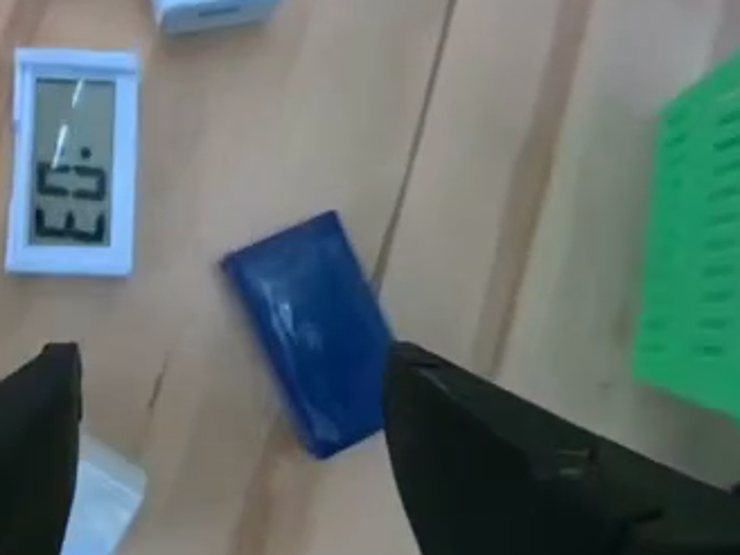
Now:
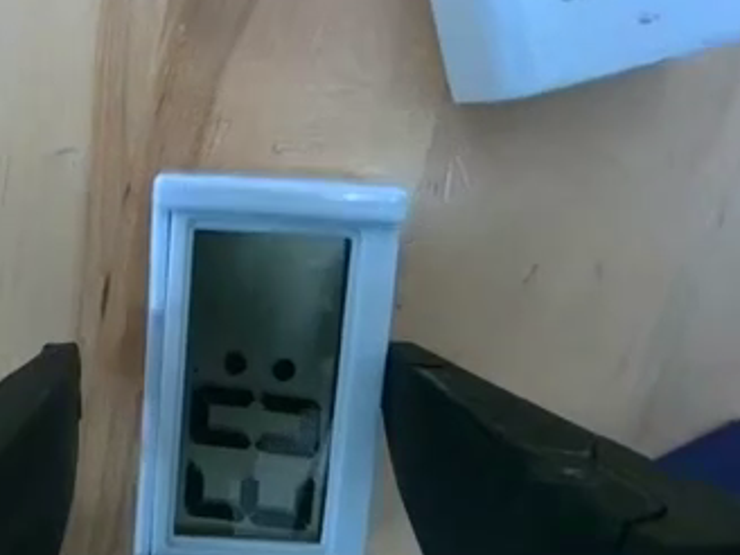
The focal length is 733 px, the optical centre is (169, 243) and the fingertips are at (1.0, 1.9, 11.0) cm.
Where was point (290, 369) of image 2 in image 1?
[88, 152]
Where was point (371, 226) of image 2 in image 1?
[124, 74]
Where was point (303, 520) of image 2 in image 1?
[100, 237]
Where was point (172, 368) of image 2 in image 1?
[25, 153]
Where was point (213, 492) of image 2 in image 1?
[50, 223]
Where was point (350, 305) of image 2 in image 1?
[117, 117]
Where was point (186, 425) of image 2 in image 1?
[34, 184]
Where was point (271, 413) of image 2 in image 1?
[80, 177]
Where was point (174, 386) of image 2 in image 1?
[27, 163]
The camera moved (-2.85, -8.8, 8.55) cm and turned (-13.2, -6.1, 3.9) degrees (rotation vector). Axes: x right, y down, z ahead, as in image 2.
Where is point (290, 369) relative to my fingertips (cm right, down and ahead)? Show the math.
Match in image 1: (88, 152)
Lens distortion: small
Without the rotation = (88, 152) rotated by (13.2, 6.1, -3.9) degrees = (152, -23)
Disparity in y = -23 - 369 = -392 px
Pixels from centre = -23 - 243 = -266 px
Depth = (focal length * move down - pixels from centre * move ahead) / disparity = (733 * (-8.8) - (-266) * 8.55) / (-392) = (-6450.4 - (-2274.3)) / (-392) = -4176.1 / (-392) = 10.7 cm
Right of the camera = (x - centre x) * depth / focal length = (290 - 169) * 10.7 / 733 = 1.8 cm
Down from the camera = (y - centre y) * depth / focal length = (369 - 243) * 10.7 / 733 = 1.8 cm
From the fingertips = (right, down, depth) - fingertips = (1.8, 1.8, 10.7) - (1.0, 1.9, 11.0) = (0.8, -0.1, -0.3) cm
If I closed now, would that point be between the fingertips? yes
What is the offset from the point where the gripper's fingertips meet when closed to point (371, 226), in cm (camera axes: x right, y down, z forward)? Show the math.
Match in image 1: (124, 74)
Lens distortion: small
Without the rotation = (124, 74) rotated by (13.2, 6.1, -3.9) degrees = (183, -116)
Disparity in y = -116 - 226 = -342 px
Pixels from centre = -116 - 243 = -359 px
Depth = (focal length * move down - pixels from centre * move ahead) / disparity = (733 * (-8.8) - (-359) * 8.55) / (-342) = (-6450.4 - (-3069.45)) / (-342) = -3380.95 / (-342) = 9.9 cm
Right of the camera = (x - centre x) * depth / focal length = (371 - 169) * 9.9 / 733 = 2.7 cm
Down from the camera = (y - centre y) * depth / focal length = (226 - 243) * 9.9 / 733 = -0.2 cm
From the fingertips = (right, down, depth) - fingertips = (2.7, -0.2, 9.9) - (1.0, 1.9, 11.0) = (1.7, -2.1, -1.1) cm
If I closed now, would that point be between the fingertips? no
